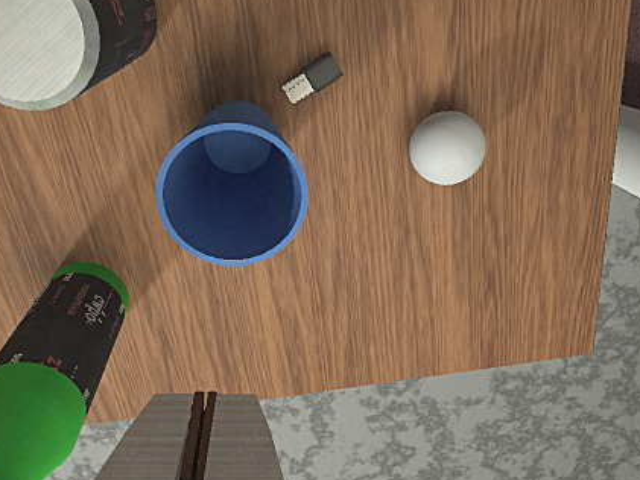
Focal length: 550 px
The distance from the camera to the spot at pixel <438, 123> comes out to 0.31 m.
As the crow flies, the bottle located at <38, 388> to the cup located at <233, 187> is 0.15 m.
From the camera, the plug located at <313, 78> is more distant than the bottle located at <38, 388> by 0.06 m.
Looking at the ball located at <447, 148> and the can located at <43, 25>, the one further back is the ball.
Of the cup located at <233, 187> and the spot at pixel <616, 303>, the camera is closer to the cup located at <233, 187>.
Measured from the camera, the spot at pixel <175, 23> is 0.30 m away.
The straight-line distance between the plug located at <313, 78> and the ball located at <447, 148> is 0.08 m.
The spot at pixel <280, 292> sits 0.38 m from the camera.
